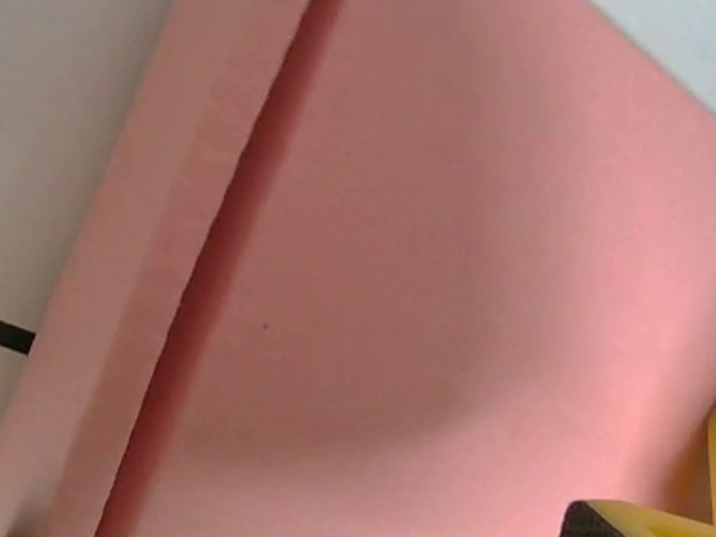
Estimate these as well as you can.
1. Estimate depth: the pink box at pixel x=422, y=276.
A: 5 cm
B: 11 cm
B
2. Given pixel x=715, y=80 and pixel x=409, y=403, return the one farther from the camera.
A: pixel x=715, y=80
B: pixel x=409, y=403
A
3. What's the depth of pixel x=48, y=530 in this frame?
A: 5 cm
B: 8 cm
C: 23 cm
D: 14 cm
B
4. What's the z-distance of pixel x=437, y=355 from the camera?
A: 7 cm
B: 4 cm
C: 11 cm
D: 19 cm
C
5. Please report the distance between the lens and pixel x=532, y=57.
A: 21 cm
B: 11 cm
B
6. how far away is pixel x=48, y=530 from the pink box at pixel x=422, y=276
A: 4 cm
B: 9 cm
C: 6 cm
C
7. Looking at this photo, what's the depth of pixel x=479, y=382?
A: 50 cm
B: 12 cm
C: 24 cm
B
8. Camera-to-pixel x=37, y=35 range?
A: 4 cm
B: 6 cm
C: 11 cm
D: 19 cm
C
